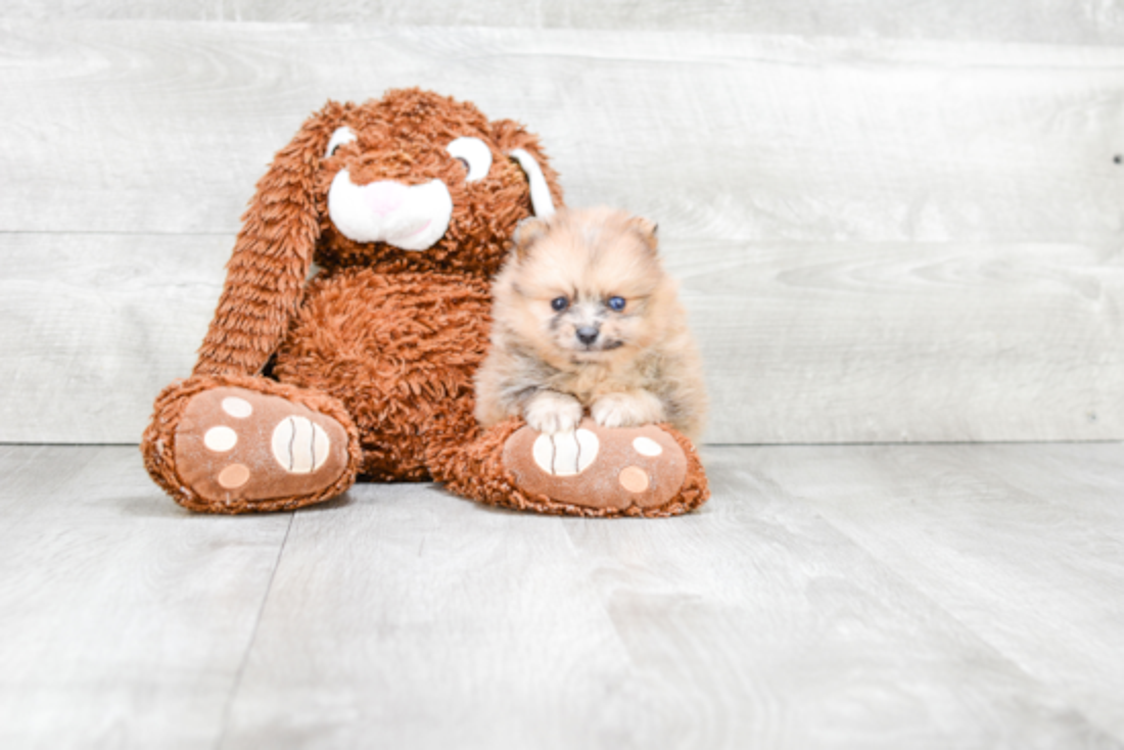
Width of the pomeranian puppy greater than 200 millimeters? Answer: No
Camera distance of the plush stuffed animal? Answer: 1014 millimeters
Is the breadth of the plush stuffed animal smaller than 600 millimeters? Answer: Yes
